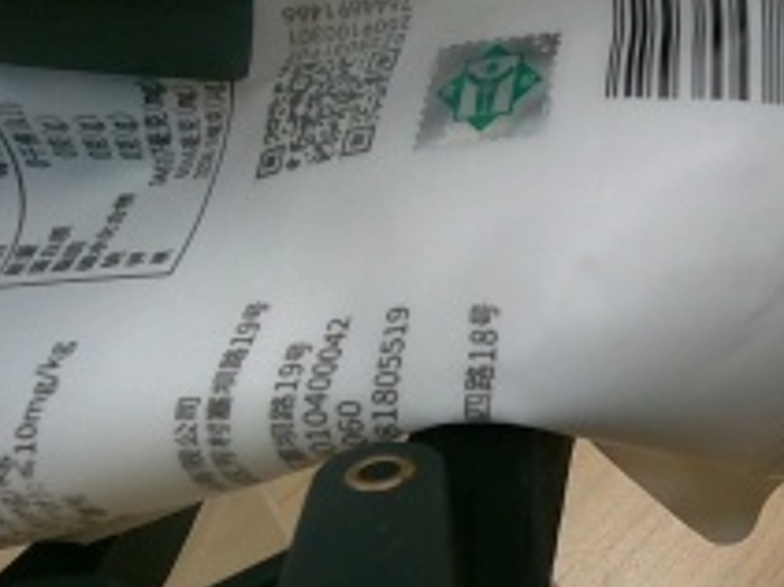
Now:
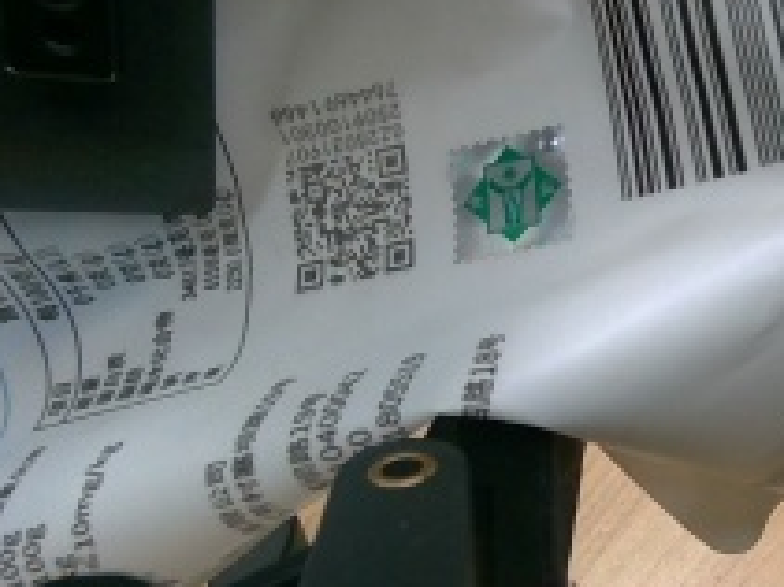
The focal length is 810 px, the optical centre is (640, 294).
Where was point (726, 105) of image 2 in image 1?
moved
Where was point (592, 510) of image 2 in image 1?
hidden
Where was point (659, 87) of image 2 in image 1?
moved
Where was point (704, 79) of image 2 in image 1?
moved
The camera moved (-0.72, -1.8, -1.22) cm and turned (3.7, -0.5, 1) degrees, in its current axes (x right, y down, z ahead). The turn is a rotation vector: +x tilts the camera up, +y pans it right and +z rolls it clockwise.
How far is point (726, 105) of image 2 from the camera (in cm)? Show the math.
Same point in image 1: it moved, so can't triangulate
Estimated depth ≈ 7.5 cm
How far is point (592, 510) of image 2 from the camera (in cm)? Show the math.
Same point in image 1: hidden, so can't triangulate
Estimated depth ≈ 24.2 cm
